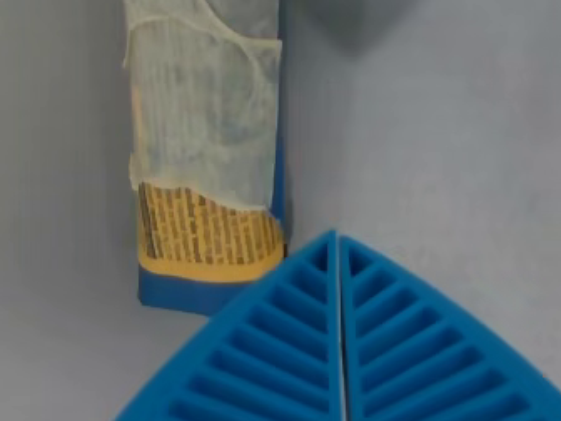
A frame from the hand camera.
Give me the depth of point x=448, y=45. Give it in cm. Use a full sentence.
The camera sees point x=448, y=45 at a depth of 23.8 cm.
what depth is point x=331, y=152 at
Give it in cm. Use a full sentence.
In camera coordinates, point x=331, y=152 has a depth of 25.3 cm.
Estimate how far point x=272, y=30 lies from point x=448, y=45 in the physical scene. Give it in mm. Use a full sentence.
The vector from point x=448, y=45 to point x=272, y=30 has a length of 49 mm.
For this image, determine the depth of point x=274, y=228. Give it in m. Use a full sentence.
In this image, the depth of point x=274, y=228 is roughly 0.240 m.
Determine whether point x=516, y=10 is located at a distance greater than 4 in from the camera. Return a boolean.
true
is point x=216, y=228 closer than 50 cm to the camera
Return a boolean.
true
